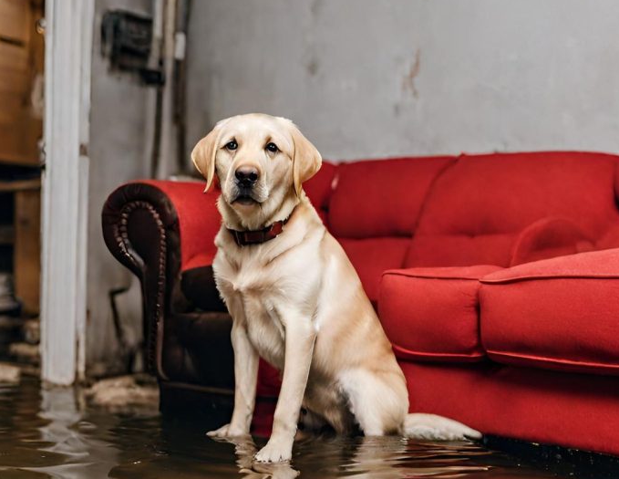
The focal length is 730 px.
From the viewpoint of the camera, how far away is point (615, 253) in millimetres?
1677

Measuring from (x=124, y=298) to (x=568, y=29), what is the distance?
238cm

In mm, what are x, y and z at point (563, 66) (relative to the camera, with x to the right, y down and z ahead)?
(983, -672, 2920)

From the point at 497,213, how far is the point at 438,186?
0.95ft

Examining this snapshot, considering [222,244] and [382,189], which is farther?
[382,189]

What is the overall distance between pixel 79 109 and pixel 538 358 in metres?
2.52

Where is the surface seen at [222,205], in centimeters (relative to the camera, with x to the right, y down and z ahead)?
(-23, -9, 194)

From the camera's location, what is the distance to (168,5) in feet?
12.9

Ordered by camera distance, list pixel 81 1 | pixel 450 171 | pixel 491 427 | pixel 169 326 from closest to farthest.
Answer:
1. pixel 491 427
2. pixel 169 326
3. pixel 450 171
4. pixel 81 1

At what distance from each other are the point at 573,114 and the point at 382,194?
0.79m

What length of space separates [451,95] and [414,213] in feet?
2.24

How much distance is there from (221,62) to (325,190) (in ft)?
4.24

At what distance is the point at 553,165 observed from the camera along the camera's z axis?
2.59 m

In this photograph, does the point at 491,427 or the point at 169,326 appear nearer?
the point at 491,427

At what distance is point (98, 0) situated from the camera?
354 centimetres

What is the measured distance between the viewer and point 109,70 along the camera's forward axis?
11.8 ft

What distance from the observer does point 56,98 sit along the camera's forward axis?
3399mm

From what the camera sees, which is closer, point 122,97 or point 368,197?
point 368,197

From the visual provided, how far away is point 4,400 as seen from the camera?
2.65 meters

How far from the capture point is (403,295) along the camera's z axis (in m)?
1.96

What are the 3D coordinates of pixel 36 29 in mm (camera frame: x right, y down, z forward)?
(-2285, -1760, 6011)

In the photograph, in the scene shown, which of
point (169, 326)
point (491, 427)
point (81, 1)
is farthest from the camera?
point (81, 1)

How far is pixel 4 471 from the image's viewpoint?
1572mm
